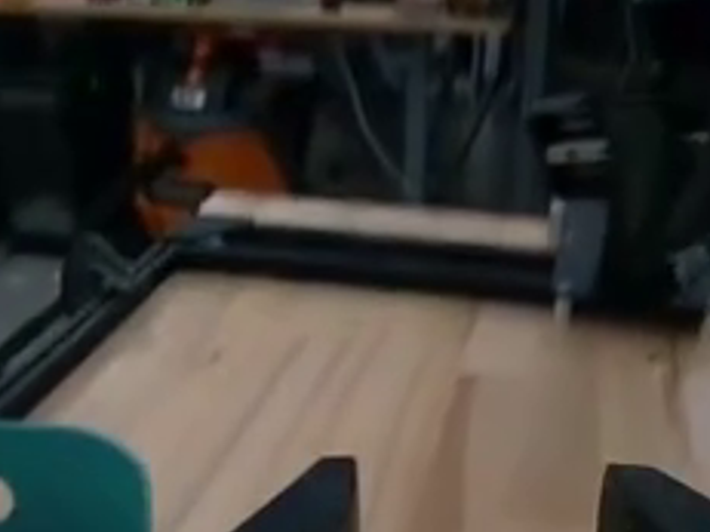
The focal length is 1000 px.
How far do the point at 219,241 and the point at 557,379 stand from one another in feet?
1.080

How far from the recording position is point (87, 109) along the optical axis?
127.85 inches

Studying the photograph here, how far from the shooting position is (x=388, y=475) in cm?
55.4

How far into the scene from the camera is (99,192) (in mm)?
3347

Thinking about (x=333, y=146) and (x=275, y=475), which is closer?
(x=275, y=475)

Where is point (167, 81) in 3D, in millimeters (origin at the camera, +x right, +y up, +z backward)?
(-618, 607, -3394)

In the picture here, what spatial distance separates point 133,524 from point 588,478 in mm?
288

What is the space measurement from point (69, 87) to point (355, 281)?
2583 mm

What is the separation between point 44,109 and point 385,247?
253.6 cm

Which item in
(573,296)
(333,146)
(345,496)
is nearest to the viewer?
(345,496)

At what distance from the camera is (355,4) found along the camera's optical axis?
10.556 ft

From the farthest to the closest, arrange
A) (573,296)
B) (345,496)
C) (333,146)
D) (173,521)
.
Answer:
1. (333,146)
2. (573,296)
3. (173,521)
4. (345,496)

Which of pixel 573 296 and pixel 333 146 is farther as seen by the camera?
pixel 333 146

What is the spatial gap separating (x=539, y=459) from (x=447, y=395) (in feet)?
0.296

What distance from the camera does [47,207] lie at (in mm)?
3285

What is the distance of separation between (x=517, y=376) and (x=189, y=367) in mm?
221

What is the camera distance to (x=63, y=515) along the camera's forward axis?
379 mm

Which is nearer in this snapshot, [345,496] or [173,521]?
[345,496]

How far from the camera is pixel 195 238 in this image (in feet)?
2.786

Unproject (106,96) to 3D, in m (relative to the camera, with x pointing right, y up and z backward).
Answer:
(-0.806, 0.545, -3.331)

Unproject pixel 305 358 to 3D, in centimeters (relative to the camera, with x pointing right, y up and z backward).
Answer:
(-3.3, -6.4, -68.8)

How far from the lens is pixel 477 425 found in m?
0.606

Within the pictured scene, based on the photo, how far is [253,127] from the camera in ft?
10.586
